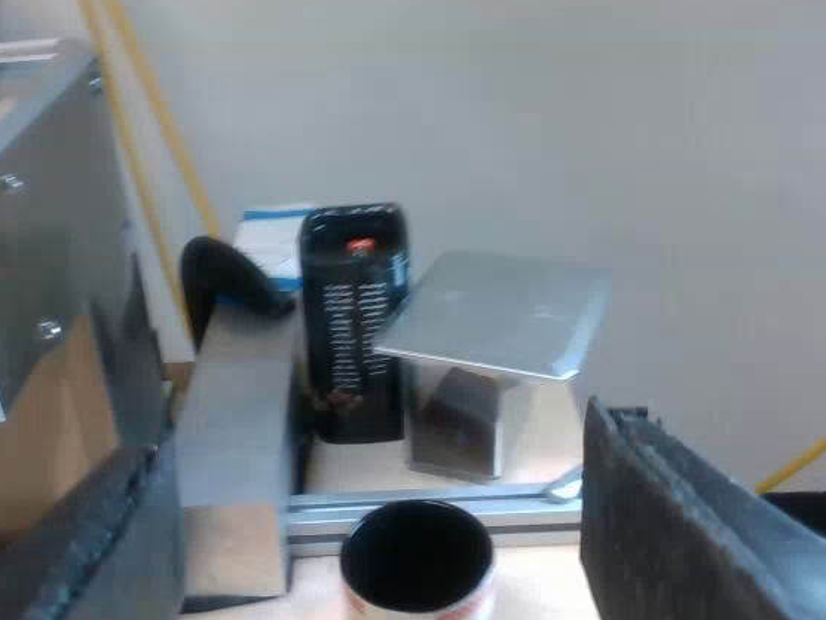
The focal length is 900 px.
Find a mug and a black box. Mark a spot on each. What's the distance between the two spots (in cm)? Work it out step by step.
Mug: at (418, 574), depth ≈ 51.5 cm
Black box: at (354, 321), depth ≈ 66.7 cm
Difference in the image plane ≈ 14.6 cm
Depth difference = 66.7 − 51.5 = 15.2 cm
Distance = √(difference in the image plane² + depth difference²) = √(14.6² + 15.2²) = 21.1 cm
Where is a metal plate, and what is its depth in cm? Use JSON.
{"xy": [499, 314], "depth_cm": 64.8}
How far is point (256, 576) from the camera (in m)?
0.574
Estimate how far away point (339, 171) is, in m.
1.099
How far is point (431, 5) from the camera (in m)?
1.001
